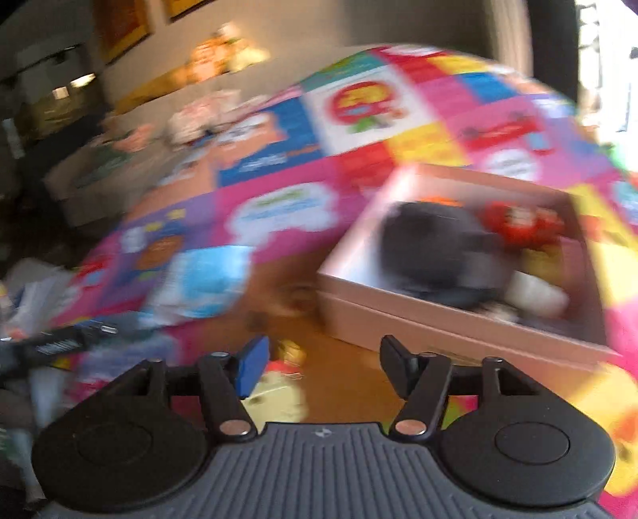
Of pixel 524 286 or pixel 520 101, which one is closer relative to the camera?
pixel 524 286

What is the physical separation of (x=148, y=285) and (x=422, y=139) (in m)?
0.453

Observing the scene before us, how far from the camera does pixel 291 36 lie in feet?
3.702

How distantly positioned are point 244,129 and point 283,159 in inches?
5.22

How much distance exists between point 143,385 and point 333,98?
568 millimetres

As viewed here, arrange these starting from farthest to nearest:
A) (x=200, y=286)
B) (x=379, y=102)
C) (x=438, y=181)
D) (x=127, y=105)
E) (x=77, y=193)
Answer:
(x=127, y=105) > (x=77, y=193) > (x=379, y=102) > (x=438, y=181) > (x=200, y=286)

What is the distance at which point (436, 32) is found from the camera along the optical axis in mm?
921

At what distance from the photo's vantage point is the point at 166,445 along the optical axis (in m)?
0.047

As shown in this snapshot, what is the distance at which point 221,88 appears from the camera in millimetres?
1216

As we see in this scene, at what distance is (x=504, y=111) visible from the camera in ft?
1.286

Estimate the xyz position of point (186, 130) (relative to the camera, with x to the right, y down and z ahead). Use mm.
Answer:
(-592, -604, 1088)

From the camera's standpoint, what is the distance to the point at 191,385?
3.20 inches

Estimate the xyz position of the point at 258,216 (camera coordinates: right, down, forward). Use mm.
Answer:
(-91, -76, 406)

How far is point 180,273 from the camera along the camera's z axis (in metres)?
0.261

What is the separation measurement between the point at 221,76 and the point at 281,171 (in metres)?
1.187

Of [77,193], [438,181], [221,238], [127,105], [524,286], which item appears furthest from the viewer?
[127,105]

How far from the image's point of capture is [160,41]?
1.274m

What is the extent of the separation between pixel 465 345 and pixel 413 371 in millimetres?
91

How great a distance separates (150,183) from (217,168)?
77.2 centimetres

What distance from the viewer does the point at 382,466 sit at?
4.6 cm

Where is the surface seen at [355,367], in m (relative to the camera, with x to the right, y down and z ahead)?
(0.024, 0.072, 0.214)

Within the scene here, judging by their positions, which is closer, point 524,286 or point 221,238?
point 524,286
